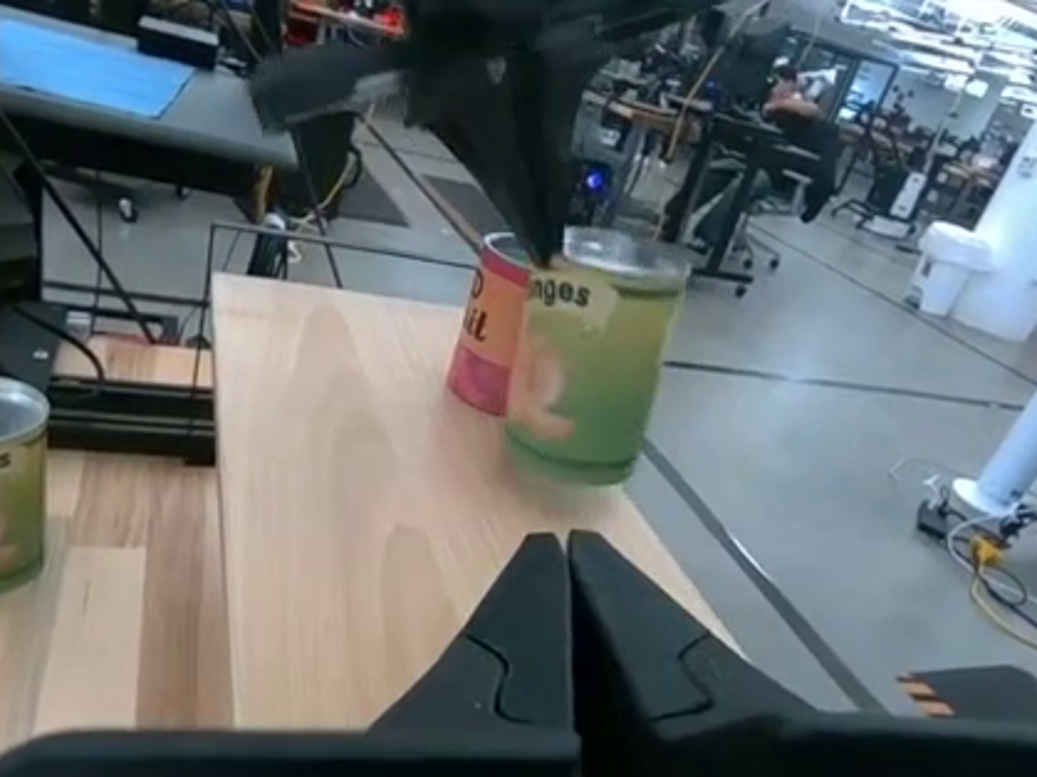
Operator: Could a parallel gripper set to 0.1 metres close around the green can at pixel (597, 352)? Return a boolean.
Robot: true
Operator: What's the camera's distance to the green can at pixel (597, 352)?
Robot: 34.2 centimetres
